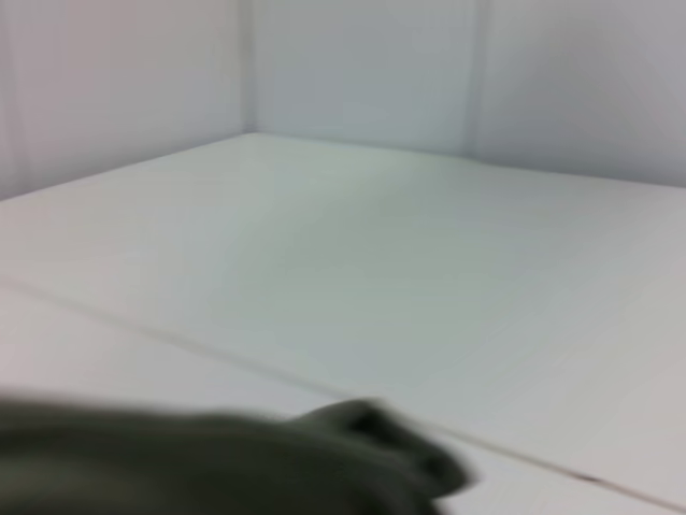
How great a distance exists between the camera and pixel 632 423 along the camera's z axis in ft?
1.190

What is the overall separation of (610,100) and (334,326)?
1.757 ft

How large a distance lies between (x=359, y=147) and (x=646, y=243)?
53.0cm

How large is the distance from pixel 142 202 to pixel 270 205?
0.156m

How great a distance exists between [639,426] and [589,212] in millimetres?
409

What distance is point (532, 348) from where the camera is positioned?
1.445 feet

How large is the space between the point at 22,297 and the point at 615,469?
456 millimetres

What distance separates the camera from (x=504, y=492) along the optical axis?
31.3cm

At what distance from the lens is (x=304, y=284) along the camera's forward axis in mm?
551

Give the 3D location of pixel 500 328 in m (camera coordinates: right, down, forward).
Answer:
(0.114, 0.051, 0.470)

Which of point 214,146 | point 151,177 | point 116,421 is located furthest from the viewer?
point 214,146

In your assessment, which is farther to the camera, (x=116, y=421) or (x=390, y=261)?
(x=390, y=261)

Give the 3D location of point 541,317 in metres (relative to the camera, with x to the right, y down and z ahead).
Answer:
(0.147, 0.045, 0.483)

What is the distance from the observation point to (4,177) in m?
0.826

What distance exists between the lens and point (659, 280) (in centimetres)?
54.7

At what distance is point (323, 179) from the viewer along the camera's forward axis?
88.5cm

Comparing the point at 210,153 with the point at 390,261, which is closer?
the point at 390,261

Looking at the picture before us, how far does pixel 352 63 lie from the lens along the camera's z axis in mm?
995

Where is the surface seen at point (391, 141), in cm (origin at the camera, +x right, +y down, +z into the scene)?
(7.5, -17.9, 100.0)

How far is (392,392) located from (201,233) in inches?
13.88

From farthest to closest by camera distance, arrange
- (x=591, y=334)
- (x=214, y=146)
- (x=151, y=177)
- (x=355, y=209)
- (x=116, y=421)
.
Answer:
(x=214, y=146)
(x=151, y=177)
(x=355, y=209)
(x=591, y=334)
(x=116, y=421)

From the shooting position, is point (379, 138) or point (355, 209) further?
point (379, 138)

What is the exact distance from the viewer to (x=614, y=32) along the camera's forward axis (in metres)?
0.783
